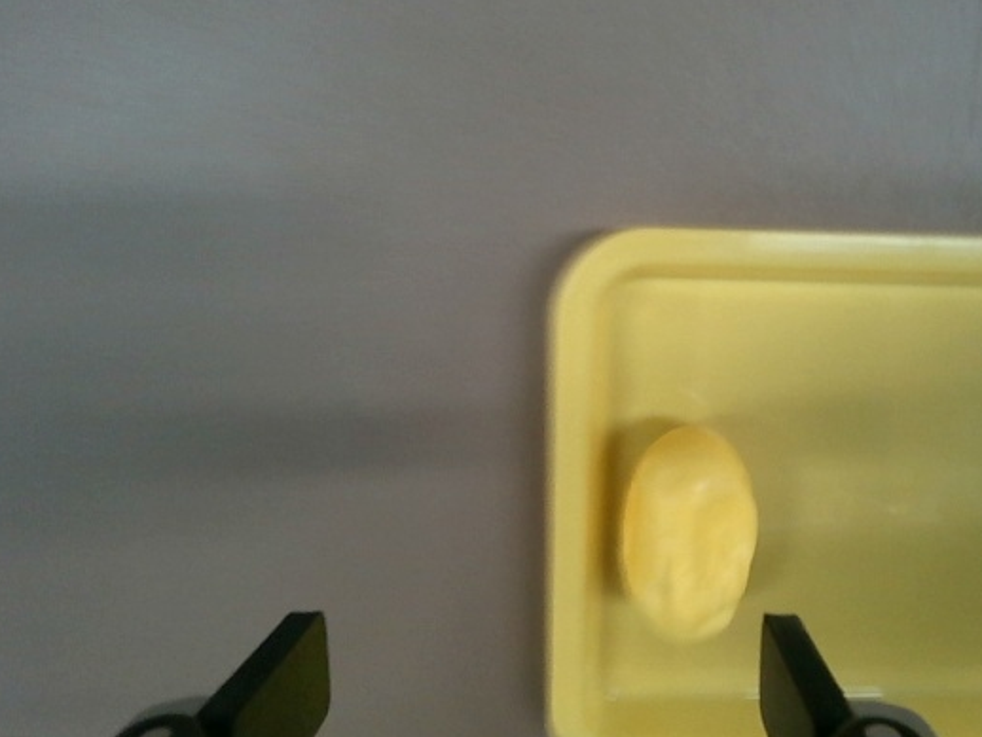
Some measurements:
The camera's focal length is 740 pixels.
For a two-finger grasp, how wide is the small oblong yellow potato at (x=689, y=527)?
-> 2 inches.
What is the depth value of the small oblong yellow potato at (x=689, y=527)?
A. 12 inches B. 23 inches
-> A
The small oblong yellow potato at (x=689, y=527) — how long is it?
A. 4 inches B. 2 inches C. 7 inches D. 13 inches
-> A
